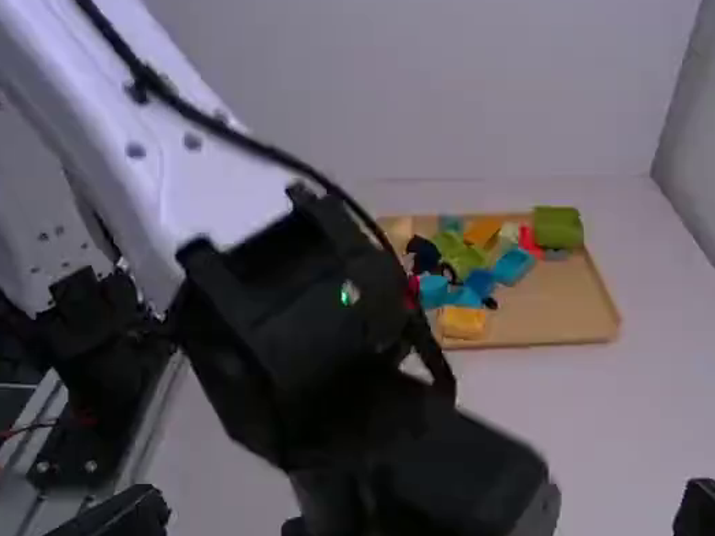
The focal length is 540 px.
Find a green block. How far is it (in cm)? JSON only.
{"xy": [558, 226], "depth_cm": 72.5}
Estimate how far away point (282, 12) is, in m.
0.73
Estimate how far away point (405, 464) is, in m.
0.19
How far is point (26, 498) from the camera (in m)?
0.45
